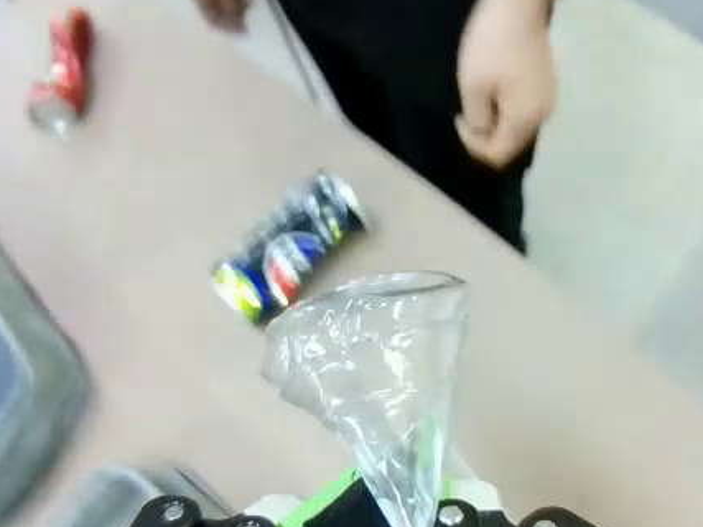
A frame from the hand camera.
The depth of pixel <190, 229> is 0.471 metres.
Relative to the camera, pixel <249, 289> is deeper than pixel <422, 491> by 0.286 metres.
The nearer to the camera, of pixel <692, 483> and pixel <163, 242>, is pixel <692, 483>.
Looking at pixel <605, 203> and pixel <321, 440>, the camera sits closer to pixel <321, 440>.
